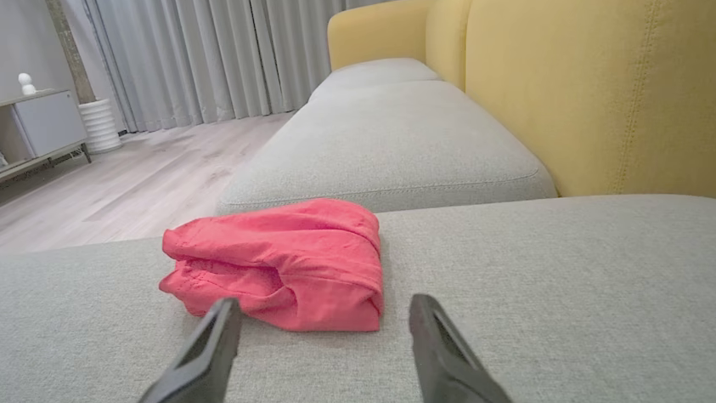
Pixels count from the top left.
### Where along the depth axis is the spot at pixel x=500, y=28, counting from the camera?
I'd say 110.2 cm.

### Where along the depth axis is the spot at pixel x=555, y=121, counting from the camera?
I'd say 74.1 cm.

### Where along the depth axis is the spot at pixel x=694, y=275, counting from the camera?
I'd say 29.7 cm.

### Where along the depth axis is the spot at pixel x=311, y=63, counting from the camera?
I'd say 365.5 cm.

